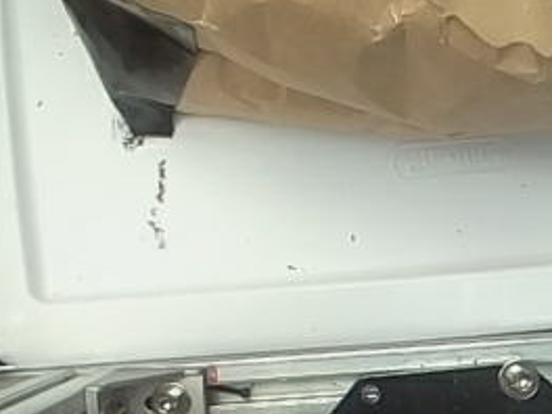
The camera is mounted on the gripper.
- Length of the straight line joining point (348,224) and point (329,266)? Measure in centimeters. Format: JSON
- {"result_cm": 1.9}
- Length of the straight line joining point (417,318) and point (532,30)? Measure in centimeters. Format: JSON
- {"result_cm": 12.8}
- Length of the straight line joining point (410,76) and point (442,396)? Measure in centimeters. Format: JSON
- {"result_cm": 14.1}
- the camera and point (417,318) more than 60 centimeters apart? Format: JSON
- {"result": false}
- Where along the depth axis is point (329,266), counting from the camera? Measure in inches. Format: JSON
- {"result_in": 11.1}
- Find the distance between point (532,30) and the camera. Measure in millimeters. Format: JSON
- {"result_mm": 279}
